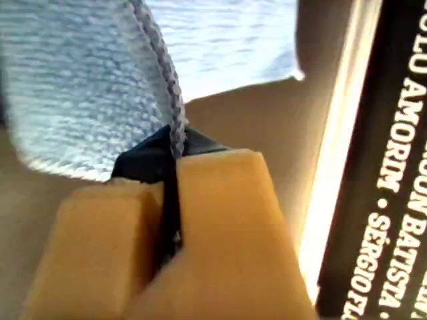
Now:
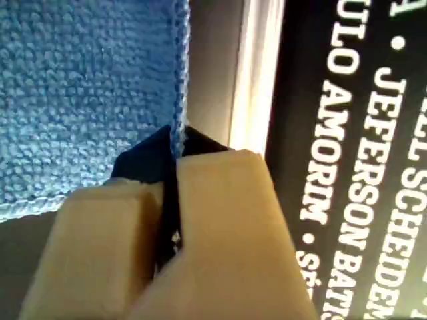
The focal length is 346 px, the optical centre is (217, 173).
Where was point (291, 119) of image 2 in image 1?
[376, 107]
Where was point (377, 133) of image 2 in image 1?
out of view
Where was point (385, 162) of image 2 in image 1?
out of view
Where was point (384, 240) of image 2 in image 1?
out of view
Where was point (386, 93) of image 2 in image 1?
out of view
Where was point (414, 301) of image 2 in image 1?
out of view
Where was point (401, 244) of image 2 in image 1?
out of view
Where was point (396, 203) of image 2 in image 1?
out of view
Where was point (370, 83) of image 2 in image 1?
out of view
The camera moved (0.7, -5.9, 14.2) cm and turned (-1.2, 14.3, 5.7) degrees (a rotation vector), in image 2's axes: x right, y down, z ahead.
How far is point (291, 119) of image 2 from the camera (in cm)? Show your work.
In image 1: (376, 107)
Lens distortion: small
Corrected for the turn = (376, 107) rotated by (1.2, -14.3, -5.7) degrees = (274, 94)
Shift in y = 94 - 119 = -25 px
Pixels from centre = 94 - 173 = -79 px
Depth = (focal length × move down - pixels from centre × move ahead) / shift = (346 × (-5.9) - (-79) × 14.2) / (-25) = (-2041.4 - (-1121.8)) / (-25) = -919.6 / (-25) = 36.8 cm
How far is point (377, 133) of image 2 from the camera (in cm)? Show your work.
In image 1: out of view, so can't triangulate
Estimated depth ≈ 33.4 cm
